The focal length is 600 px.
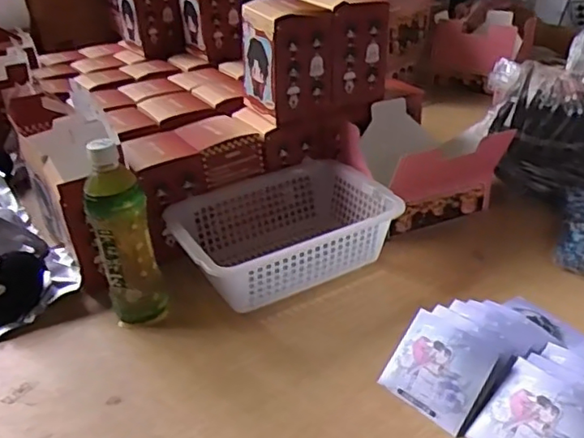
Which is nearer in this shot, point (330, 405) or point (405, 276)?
point (330, 405)

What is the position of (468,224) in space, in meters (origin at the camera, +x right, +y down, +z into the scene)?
(0.244, 0.007, 0.832)

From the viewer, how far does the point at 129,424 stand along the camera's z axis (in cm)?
57.0

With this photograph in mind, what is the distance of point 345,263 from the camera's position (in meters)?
0.73

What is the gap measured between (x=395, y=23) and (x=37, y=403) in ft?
2.98

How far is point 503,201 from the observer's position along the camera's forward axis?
87.3cm

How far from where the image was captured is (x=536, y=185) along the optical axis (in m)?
0.86

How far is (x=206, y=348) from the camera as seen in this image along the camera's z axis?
25.63 inches

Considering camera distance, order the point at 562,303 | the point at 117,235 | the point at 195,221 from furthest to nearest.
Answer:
the point at 195,221, the point at 562,303, the point at 117,235

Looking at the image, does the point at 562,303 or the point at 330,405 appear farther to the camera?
the point at 562,303

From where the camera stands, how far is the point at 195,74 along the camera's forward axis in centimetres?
104.6

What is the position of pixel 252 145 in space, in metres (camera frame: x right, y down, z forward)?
(-0.052, -0.097, 0.795)

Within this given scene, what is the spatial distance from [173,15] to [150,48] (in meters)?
0.08

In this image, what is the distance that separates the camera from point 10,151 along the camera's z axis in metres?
0.97

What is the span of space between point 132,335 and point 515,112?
0.58 m

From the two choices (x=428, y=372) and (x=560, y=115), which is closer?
(x=428, y=372)

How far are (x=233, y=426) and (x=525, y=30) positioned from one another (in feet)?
3.25

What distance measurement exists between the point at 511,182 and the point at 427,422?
1.484 feet

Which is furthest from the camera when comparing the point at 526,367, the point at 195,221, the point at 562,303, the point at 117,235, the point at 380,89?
the point at 380,89

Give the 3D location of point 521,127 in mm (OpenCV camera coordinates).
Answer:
(312, -124, 822)

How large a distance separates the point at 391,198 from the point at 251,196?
189 millimetres

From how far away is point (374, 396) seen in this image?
22.63 inches

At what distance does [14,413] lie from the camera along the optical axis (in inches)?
23.05
